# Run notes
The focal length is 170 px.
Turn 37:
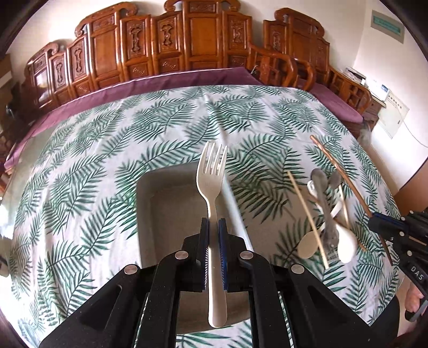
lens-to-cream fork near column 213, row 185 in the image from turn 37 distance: 0.160 metres
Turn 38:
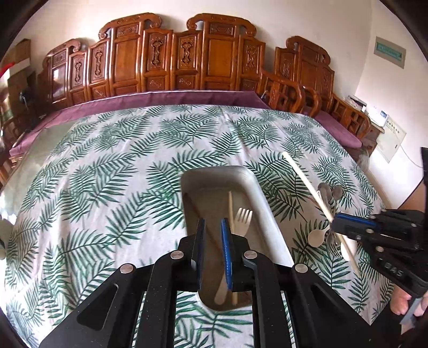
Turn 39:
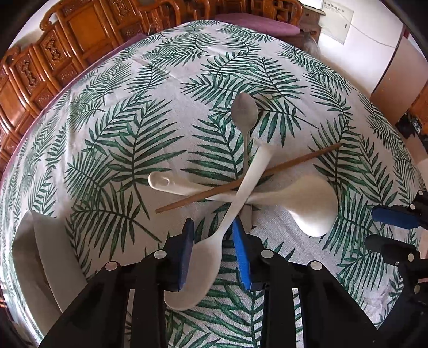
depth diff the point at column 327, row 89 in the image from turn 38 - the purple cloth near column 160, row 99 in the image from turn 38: 0.247 metres
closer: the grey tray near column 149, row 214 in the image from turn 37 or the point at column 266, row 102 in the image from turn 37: The grey tray near column 149, row 214 in the image from turn 37
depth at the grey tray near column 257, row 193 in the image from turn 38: 0.256 metres
